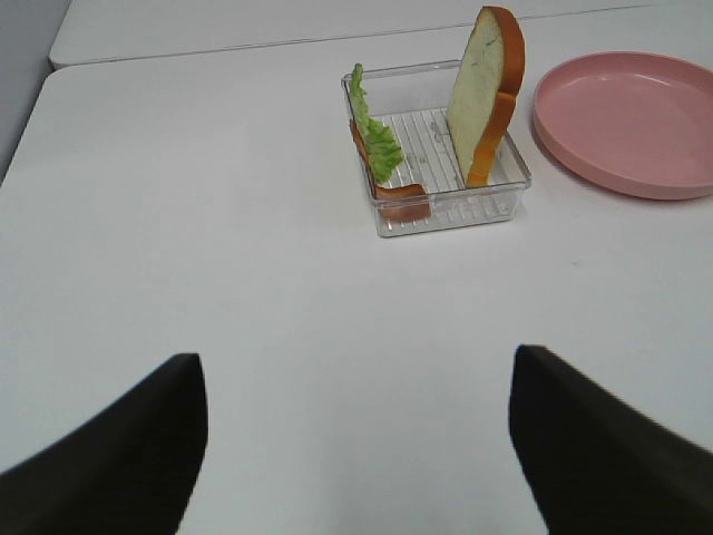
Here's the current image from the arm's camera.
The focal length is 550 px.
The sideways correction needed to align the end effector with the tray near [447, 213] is 0.083 m right.
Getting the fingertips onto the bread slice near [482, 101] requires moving 0.114 m right, 0.019 m up and 0.375 m forward.
